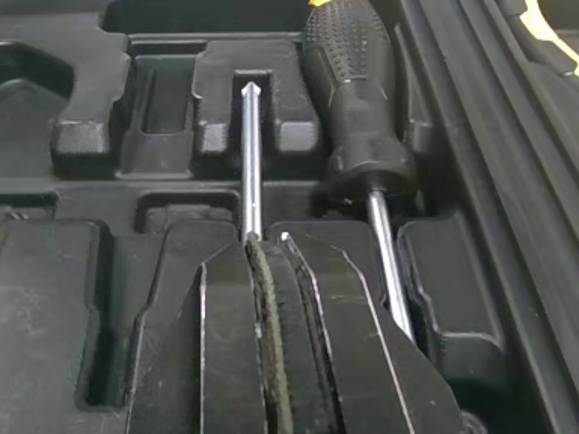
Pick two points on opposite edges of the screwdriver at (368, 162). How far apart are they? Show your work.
Physical size ≈ 1.9 cm
Edges: (327, 170), (409, 155)
Size in pixels = sqrt((409 - 327)^2 + (170 - 155)^2) = 83 px
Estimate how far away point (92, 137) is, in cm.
14.6
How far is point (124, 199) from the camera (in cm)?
14.3
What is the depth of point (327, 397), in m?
0.063
